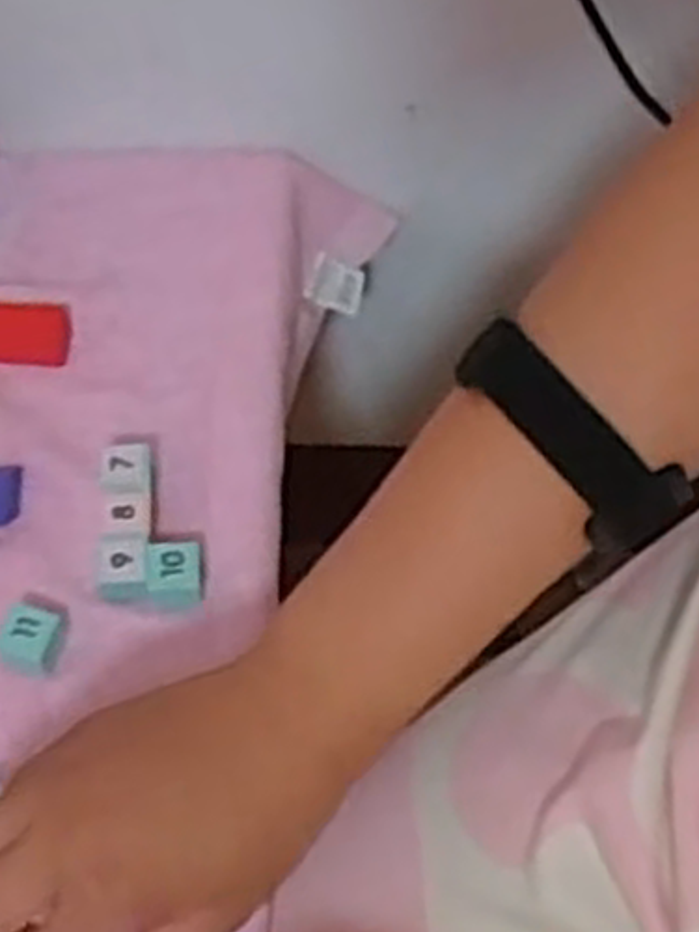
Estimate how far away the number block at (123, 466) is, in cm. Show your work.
Edges: (100, 466), (154, 466)
Actual size ≈ 2.2 cm
Apparent size = 154 − 100 = 54 px
Focal length ≈ 1420 px
Depth = focal length × actual size / apparent size = 1420 × 2.2 / 54 = 57.9 cm
